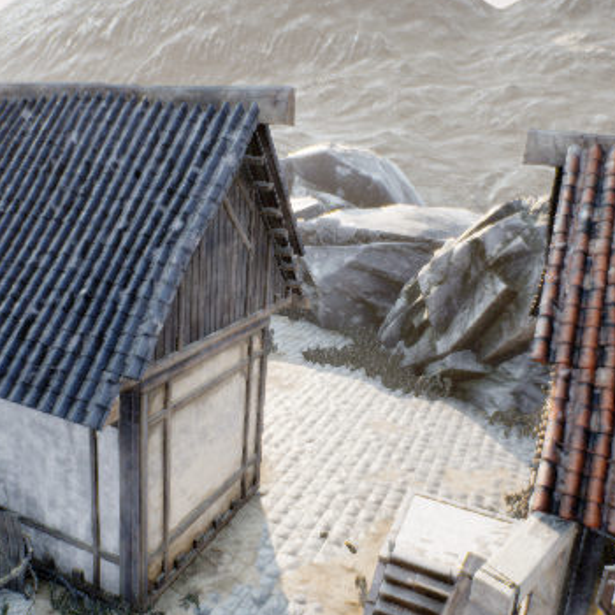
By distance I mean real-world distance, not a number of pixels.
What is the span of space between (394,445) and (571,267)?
670 cm

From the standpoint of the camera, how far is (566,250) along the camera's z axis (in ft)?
17.6

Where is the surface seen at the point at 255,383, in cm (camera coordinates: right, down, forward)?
(-80, 116, 865)

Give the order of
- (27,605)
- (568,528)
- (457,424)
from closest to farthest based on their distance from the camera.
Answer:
(568,528) → (27,605) → (457,424)

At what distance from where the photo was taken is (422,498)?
8.24 m

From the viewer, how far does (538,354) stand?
490cm

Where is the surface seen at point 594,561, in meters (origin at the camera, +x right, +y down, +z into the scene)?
(2.39, 2.11, 4.75)

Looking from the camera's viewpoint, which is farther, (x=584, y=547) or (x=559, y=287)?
(x=559, y=287)

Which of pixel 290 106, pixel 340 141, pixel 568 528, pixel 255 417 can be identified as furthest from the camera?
pixel 340 141

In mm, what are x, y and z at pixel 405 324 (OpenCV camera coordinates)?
(2700, 444, 15638)

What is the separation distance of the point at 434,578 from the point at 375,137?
52.5m

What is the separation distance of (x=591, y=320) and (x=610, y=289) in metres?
0.41

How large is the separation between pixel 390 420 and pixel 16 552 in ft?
24.7

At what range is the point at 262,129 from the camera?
6.69 m

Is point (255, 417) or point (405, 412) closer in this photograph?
point (255, 417)

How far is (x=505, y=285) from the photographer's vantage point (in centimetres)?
1309

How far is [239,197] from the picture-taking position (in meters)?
7.25

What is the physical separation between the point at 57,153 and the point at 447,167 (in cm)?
4825

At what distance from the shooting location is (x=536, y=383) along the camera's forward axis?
1288cm

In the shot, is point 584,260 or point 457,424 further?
point 457,424

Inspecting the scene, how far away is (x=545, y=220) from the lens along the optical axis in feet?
46.2

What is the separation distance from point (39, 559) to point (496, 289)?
10641 millimetres

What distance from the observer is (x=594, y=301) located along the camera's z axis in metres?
5.01
